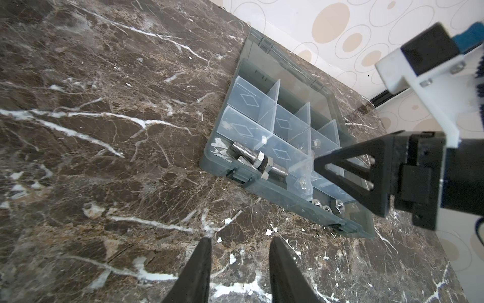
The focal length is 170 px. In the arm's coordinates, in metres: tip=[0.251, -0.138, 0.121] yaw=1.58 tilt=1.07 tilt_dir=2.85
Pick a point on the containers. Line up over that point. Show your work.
Containers: pixel (277, 195)
Where the gripper would land: (186, 254)
Error right in the picture: about 0.102 m
Error up in the picture: about 0.063 m
Picture right, in the arm's axes = (cos(yaw), sin(yaw)) = (cos(1.58), sin(1.58)) = (-0.009, 1.000)
Picture up, in the arm's axes = (-sin(yaw), cos(yaw)) = (-1.000, -0.009)
Move = error right * picture right + error up * picture up = 0.102 * (-0.009, 1.000) + 0.063 * (-1.000, -0.009) = (-0.064, 0.101) m
New position = tip + move = (0.251, -0.138) + (-0.064, 0.101) = (0.187, -0.037) m
Distance to move = sqrt((-0.064)^2 + 0.101^2) = 0.120 m
Already lined up (within 0.02 m)? 0.120 >= 0.02, so no
